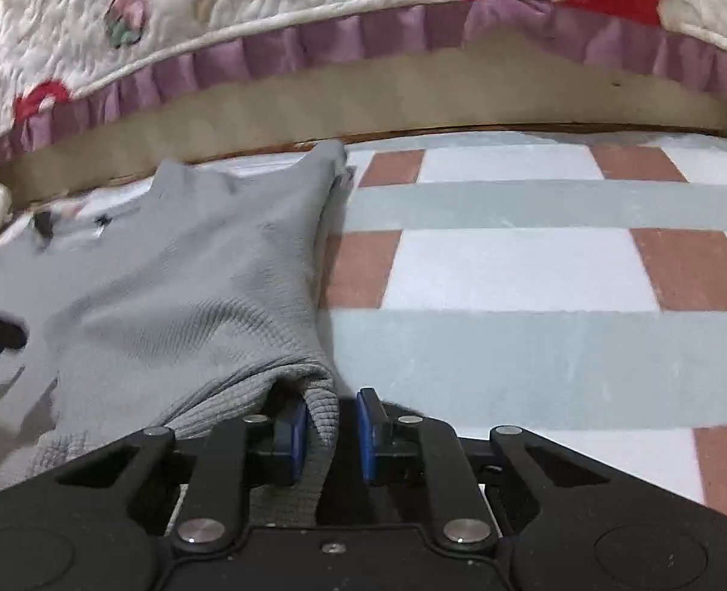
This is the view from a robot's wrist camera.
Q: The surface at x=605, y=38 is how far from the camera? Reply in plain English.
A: About 26.2 centimeters.
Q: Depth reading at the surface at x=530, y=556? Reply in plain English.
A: Estimated at 5.0 centimeters.
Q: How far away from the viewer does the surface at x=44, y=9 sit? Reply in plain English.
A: Somewhere near 36.3 centimeters.
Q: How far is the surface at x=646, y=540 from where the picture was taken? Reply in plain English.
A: About 4.9 centimeters from the camera.
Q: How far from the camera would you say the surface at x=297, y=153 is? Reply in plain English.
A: Its depth is about 41.2 centimeters.
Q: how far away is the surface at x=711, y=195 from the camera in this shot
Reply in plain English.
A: 23.5 centimeters or so.
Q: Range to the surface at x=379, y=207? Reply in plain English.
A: Depth: 29.4 centimeters.
